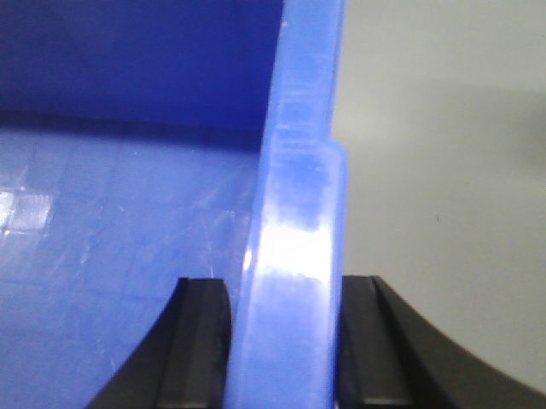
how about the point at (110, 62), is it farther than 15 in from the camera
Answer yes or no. No.
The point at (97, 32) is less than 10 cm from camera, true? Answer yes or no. No.
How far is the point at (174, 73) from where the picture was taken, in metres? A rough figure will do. 0.25 m.
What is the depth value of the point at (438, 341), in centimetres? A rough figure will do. 8 cm.
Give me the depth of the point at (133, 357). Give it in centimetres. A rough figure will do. 8 cm.
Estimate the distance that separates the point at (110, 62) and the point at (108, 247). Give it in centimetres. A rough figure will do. 12 cm.
